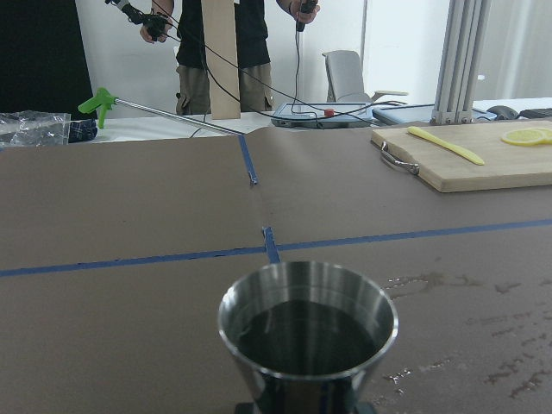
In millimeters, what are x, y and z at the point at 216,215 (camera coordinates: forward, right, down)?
(433, -64, 6)

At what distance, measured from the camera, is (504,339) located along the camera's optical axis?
0.259 metres

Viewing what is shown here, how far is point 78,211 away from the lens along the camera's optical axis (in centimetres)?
44.7

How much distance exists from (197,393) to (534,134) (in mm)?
603

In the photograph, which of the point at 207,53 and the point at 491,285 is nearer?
the point at 491,285

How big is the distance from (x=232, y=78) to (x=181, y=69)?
45.7cm

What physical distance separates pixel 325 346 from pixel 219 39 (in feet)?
3.948

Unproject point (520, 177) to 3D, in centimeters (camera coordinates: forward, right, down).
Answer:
(47.4, 28.9, -3.8)

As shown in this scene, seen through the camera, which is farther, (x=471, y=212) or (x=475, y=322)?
(x=471, y=212)

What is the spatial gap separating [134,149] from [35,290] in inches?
14.93

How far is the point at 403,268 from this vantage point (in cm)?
33.5

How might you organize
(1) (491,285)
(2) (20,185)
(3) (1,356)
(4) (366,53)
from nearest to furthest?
(3) (1,356) < (1) (491,285) < (2) (20,185) < (4) (366,53)

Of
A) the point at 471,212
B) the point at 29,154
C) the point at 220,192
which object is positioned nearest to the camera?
the point at 471,212

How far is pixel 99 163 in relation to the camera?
1.960 feet

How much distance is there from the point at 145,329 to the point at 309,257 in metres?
0.148

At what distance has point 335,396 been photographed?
4.52 inches

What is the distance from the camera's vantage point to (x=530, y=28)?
89.40 inches

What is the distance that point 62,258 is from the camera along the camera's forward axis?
0.361 m

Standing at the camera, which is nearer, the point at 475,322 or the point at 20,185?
the point at 475,322

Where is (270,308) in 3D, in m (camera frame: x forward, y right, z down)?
(0.144, -0.002, 0.035)

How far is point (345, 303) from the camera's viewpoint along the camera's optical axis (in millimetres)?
140

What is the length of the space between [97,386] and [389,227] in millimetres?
286

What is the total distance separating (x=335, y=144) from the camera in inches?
25.98
